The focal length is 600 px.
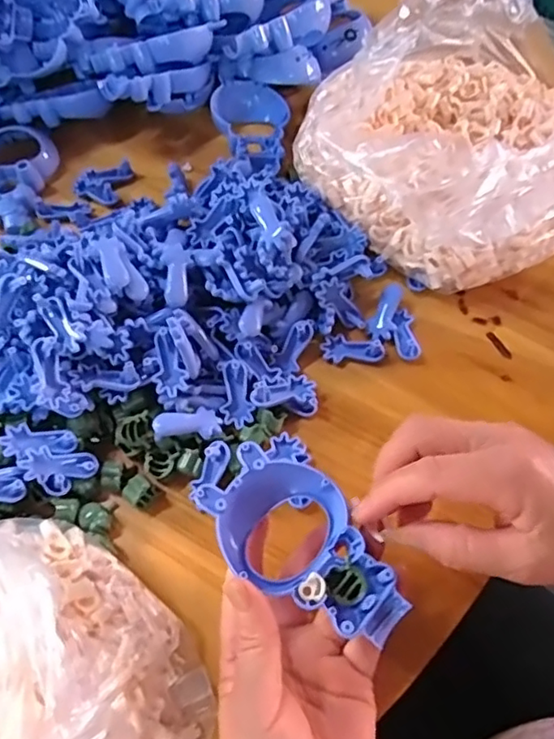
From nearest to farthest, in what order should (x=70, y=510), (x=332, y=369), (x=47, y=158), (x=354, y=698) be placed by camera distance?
(x=354, y=698)
(x=70, y=510)
(x=332, y=369)
(x=47, y=158)

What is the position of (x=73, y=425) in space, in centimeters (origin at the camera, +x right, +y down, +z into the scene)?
(-12.0, 3.3, 35.6)

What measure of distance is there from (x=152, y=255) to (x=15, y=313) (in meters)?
0.088

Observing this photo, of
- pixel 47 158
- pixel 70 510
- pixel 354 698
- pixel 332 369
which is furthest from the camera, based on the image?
pixel 47 158

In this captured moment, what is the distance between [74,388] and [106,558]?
0.317ft

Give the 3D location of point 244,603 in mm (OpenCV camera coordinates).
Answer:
(-14, 99, 255)

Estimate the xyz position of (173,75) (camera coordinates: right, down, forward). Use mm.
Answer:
(-78, -224, 462)

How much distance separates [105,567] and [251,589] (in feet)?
0.301

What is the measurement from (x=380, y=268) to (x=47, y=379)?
225 millimetres

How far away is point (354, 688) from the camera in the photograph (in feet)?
0.908

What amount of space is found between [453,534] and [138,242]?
0.810 ft

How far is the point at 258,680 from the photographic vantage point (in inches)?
9.63

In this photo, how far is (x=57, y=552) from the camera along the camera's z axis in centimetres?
30.1

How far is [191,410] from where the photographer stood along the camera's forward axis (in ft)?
1.165

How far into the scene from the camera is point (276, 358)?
384mm

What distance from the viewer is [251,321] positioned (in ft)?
1.215

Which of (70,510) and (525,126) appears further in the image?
(525,126)

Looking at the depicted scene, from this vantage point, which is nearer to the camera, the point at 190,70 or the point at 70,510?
the point at 70,510

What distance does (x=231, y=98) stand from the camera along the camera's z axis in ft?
1.585

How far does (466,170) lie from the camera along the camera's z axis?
0.343 meters

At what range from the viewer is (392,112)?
421 millimetres

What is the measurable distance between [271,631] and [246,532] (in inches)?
1.87

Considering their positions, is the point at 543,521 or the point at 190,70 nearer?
the point at 543,521
